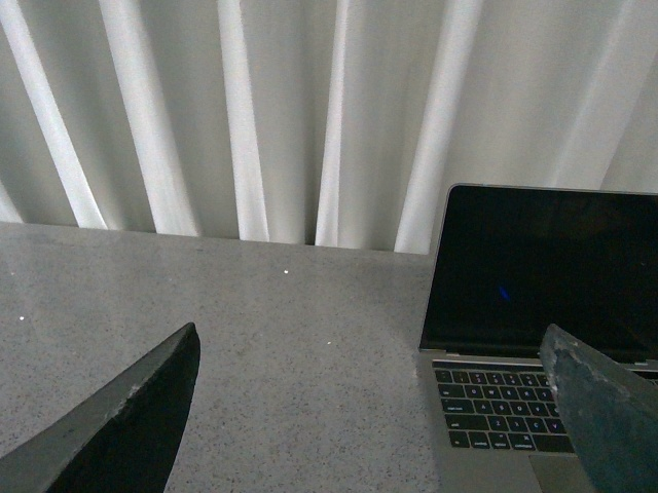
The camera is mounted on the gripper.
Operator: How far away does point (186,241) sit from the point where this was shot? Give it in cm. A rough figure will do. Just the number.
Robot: 67
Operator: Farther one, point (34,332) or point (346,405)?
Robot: point (34,332)
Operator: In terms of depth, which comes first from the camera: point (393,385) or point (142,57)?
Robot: point (393,385)
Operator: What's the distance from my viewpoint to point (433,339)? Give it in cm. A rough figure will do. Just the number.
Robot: 47
